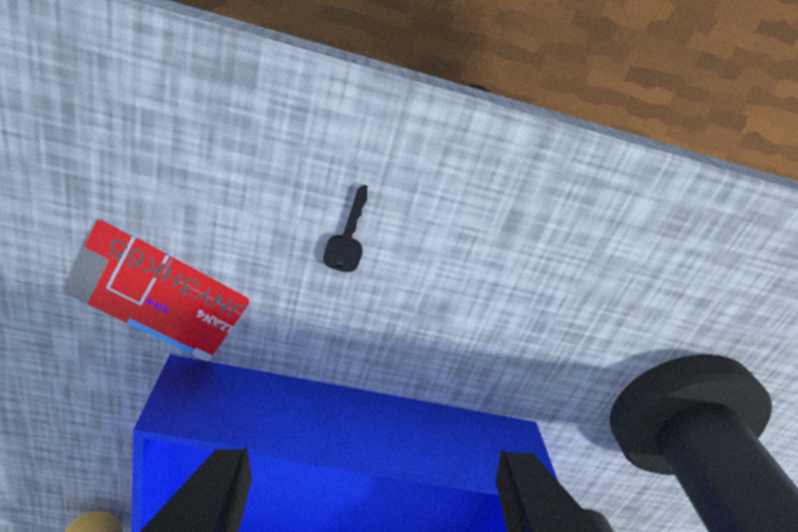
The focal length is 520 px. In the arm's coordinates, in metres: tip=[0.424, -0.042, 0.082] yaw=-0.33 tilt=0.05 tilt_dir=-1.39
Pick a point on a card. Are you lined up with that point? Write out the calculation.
Card: pixel (154, 291)
Going straight down, the gripper lands at: (368, 210)
Offset right in the image ~ -0.116 m
Offset up in the image ~ -0.046 m
Image right, in the arm's axes = (cos(yaw), sin(yaw)) = (cos(-0.33), sin(-0.33)) = (0.946, -0.324)
Image up, in the arm's axes = (-sin(yaw), cos(yaw)) = (0.324, 0.946)
Move = offset right * image right + offset up * image up = -0.116 * (0.946, -0.324) + (-0.046) * (0.324, 0.946) = (-0.125, -0.006) m
Goal = tip + move = (0.424, -0.042) + (-0.125, -0.006) = (0.299, -0.048) m
Length of the move = sqrt((-0.125)**2 + (-0.006)**2) = 0.125 m
Lined up (within 0.02 m)? 0.125 >= 0.02, so no
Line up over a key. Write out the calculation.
Key: pixel (345, 241)
Going straight down, the gripper lands at: (368, 210)
Offset right in the image ~ -0.012 m
Offset up in the image ~ -0.016 m
Image right, in the arm's axes = (cos(yaw), sin(yaw)) = (cos(-0.33), sin(-0.33)) = (0.946, -0.324)
Image up, in the arm's axes = (-sin(yaw), cos(yaw)) = (0.324, 0.946)
Move = offset right * image right + offset up * image up = -0.012 * (0.946, -0.324) + (-0.016) * (0.324, 0.946) = (-0.017, -0.011) m
Goal = tip + move = (0.424, -0.042) + (-0.017, -0.011) = (0.407, -0.053) m
Length of the move = sqrt((-0.017)**2 + (-0.011)**2) = 0.02025 m
Lined up before the move (within 0.02 m)? 0.02025 >= 0.02, so no
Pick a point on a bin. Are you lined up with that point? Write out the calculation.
Bin: pixel (335, 517)
Going straight down, the gripper lands at: (368, 210)
Offset right in the image ~ -0.025 m
Offset up in the image ~ -0.248 m
Image right, in the arm's axes = (cos(yaw), sin(yaw)) = (cos(-0.33), sin(-0.33)) = (0.946, -0.324)
Image up, in the arm's axes = (-sin(yaw), cos(yaw)) = (0.324, 0.946)
Move = offset right * image right + offset up * image up = -0.025 * (0.946, -0.324) + (-0.248) * (0.324, 0.946) = (-0.104, -0.227) m
Goal = tip + move = (0.424, -0.042) + (-0.104, -0.227) = (0.320, -0.269) m
Length of the move = sqrt((-0.104)**2 + (-0.227)**2) = 0.250 m
Lined up (within 0.02 m)? 0.250 >= 0.02, so no
